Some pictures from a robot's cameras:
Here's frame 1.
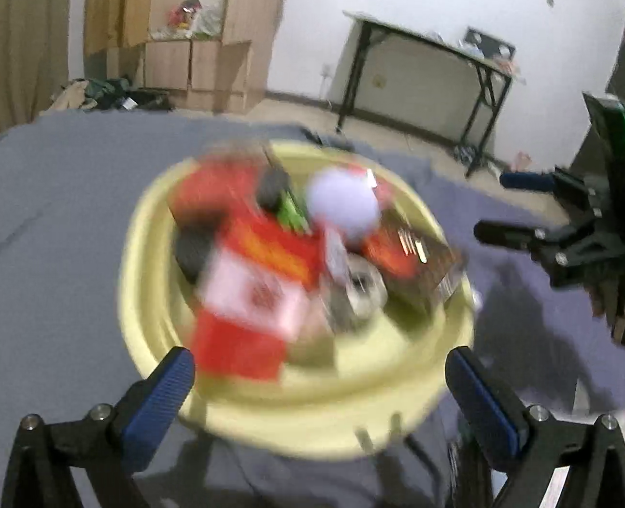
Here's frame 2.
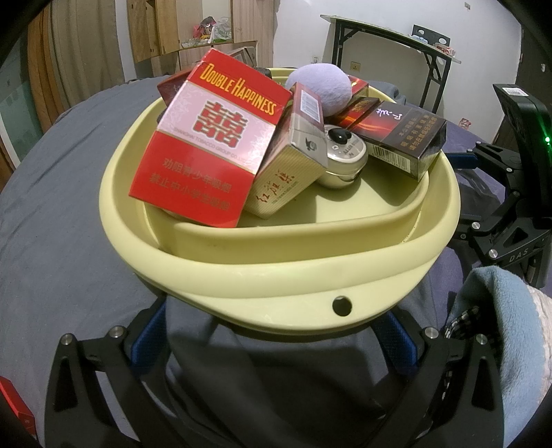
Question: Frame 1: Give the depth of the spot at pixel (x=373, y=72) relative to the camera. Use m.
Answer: 1.55

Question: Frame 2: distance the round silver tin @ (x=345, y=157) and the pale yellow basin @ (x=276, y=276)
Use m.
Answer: 0.09

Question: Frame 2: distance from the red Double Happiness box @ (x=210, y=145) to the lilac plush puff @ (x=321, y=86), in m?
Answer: 0.10

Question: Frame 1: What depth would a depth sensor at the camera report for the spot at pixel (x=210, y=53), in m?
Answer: 1.27

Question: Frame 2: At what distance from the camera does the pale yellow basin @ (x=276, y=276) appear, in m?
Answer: 0.06

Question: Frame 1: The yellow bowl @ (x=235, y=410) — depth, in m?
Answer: 0.14

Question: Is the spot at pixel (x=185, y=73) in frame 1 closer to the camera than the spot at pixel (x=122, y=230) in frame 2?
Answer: Nope.

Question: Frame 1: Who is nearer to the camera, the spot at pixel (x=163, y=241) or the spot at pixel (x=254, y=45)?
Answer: spot at pixel (x=163, y=241)

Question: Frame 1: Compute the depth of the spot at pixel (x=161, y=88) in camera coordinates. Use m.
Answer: 1.43

